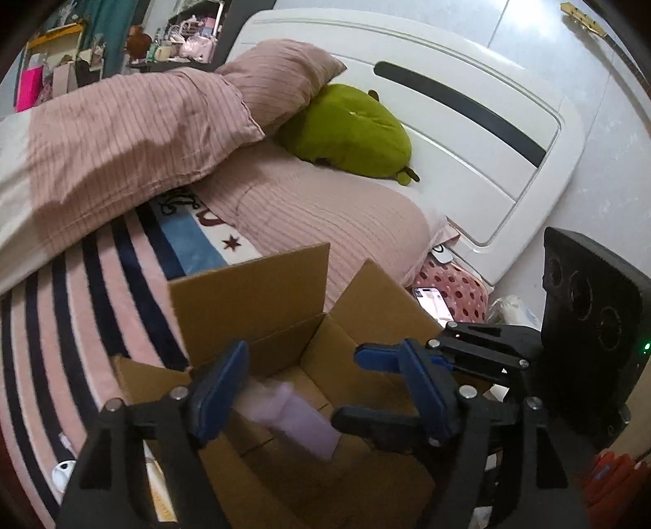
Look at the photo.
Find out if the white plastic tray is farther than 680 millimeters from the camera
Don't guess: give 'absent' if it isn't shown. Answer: absent
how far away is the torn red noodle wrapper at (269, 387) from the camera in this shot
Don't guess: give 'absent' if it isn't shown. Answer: absent
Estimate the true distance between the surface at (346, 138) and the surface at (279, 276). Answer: 443 millimeters
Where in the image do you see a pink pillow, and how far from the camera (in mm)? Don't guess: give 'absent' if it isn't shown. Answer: (325, 218), 401 millimeters
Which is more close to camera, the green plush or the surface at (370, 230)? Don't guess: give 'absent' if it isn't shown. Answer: the surface at (370, 230)
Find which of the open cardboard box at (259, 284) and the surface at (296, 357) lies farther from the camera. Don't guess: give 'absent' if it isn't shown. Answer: the surface at (296, 357)
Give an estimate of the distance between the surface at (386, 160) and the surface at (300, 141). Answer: 205 millimeters
